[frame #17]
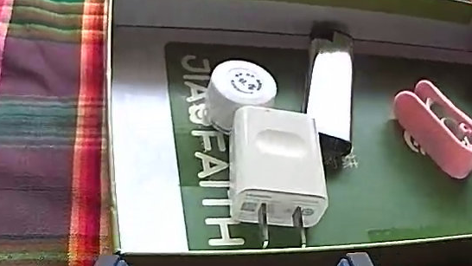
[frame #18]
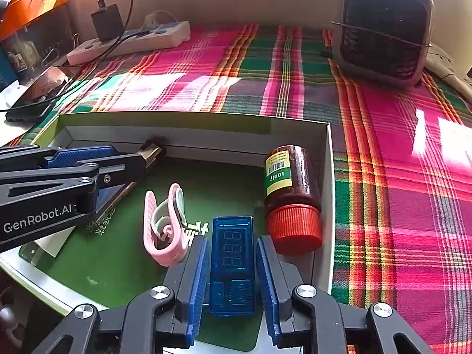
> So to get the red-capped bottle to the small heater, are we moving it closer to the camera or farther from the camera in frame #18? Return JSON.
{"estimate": "farther"}
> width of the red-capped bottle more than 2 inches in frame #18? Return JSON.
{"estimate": false}
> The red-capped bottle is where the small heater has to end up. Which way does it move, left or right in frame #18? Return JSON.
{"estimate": "left"}
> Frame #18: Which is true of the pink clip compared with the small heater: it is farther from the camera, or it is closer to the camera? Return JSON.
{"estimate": "closer"}
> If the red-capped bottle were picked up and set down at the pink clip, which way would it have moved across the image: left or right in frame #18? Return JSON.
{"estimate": "left"}
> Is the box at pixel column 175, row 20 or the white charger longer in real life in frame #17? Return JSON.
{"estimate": "box"}
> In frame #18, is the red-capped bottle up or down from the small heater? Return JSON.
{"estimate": "down"}
